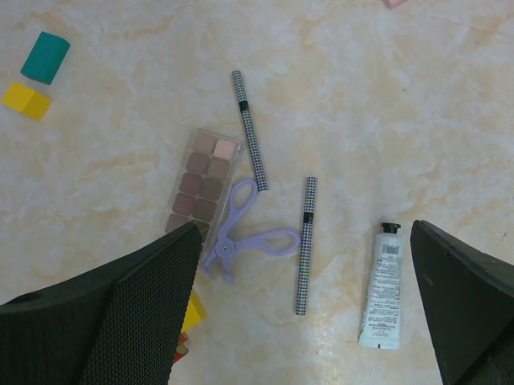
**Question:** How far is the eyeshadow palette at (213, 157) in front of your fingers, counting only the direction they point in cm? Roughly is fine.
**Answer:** Approximately 17 cm

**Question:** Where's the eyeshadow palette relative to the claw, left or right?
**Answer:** Left

